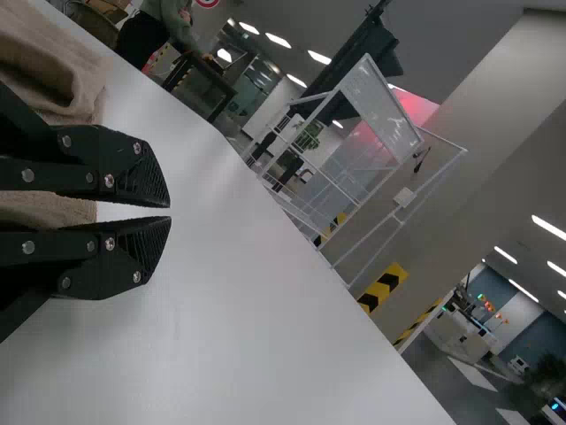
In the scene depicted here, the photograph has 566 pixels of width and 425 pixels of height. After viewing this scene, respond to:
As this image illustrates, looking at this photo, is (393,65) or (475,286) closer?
(393,65)

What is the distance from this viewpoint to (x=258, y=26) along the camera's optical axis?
789.1 cm

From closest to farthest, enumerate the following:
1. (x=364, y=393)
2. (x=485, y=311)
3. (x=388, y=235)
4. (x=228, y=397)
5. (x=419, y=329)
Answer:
(x=228, y=397)
(x=364, y=393)
(x=388, y=235)
(x=419, y=329)
(x=485, y=311)

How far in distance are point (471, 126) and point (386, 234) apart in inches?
35.54

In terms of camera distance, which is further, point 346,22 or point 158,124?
point 346,22

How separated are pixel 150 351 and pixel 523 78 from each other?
2.710 m

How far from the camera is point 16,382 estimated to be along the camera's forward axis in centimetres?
12.2

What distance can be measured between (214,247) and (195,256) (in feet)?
0.148

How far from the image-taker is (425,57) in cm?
465.9

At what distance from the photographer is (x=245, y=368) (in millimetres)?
217

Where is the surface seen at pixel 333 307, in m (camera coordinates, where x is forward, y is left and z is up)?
(0.447, -0.060, -0.125)

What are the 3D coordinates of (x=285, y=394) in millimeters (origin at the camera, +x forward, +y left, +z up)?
(225, 1, -120)

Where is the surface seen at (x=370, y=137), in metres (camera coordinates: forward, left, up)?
(2.691, -0.641, 0.563)

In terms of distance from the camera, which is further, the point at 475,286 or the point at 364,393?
the point at 475,286

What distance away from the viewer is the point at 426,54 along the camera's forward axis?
15.008ft

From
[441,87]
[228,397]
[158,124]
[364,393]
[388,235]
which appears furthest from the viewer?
[441,87]

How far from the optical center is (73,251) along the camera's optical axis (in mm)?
125

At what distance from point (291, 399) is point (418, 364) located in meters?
4.473

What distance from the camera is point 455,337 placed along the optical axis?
20.565 feet

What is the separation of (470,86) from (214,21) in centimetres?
703.3

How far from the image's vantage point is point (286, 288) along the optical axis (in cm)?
38.5

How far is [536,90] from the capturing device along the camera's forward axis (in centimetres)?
210.5

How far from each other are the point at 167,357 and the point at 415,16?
4.898 meters
